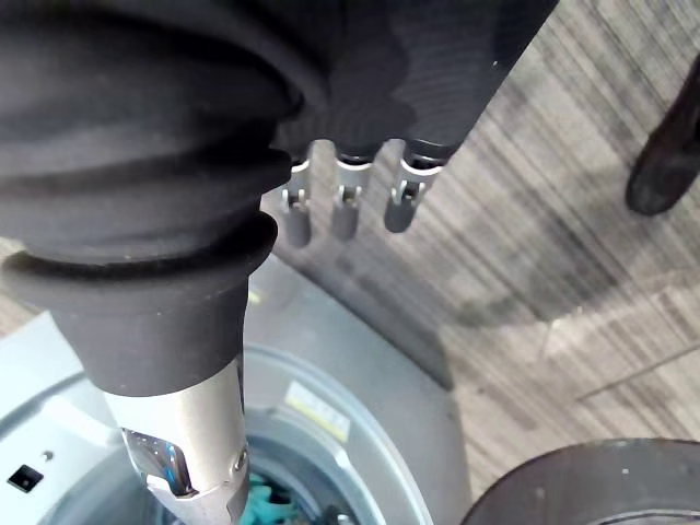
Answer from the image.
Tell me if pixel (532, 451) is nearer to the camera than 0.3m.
no
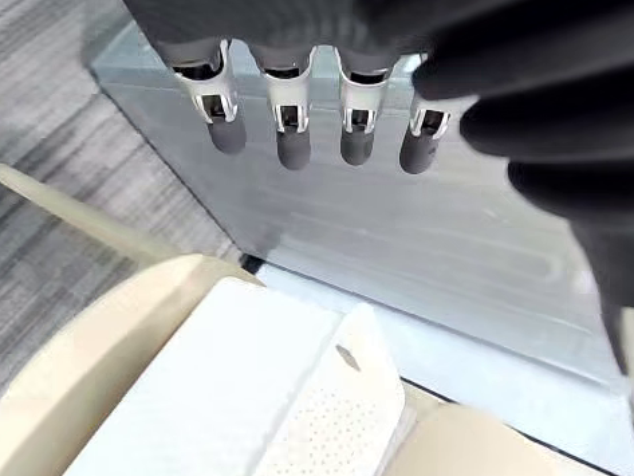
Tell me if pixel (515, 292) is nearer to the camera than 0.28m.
no
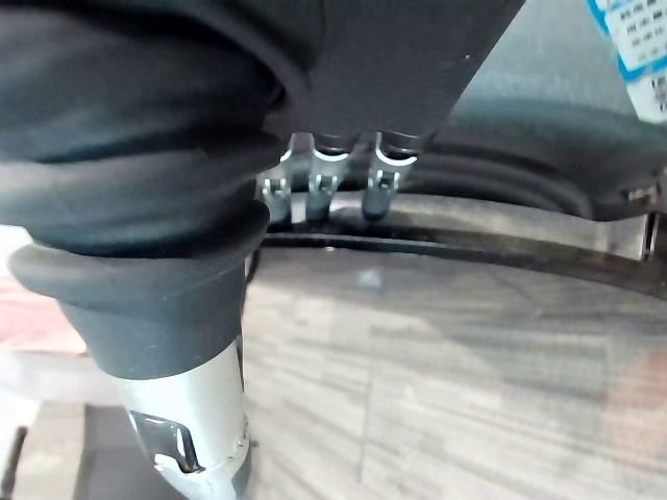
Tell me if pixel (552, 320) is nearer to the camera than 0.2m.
yes
